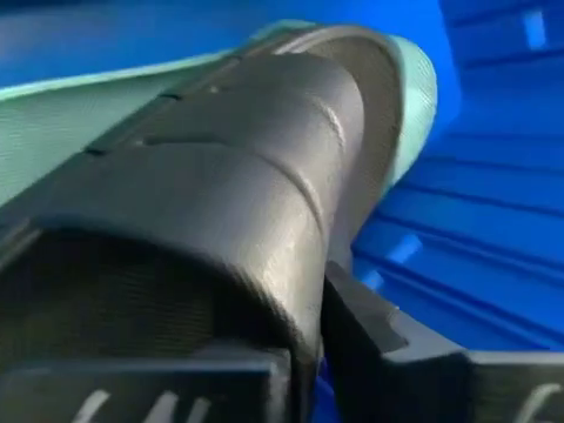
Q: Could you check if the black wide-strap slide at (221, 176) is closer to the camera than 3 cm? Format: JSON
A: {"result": false}
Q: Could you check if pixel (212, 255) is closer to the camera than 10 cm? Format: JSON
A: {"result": true}
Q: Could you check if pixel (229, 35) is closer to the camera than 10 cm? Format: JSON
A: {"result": false}
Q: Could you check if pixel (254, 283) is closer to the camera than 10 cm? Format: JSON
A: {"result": true}
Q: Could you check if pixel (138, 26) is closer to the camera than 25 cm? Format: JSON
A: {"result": true}
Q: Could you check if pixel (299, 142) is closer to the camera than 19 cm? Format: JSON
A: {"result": true}
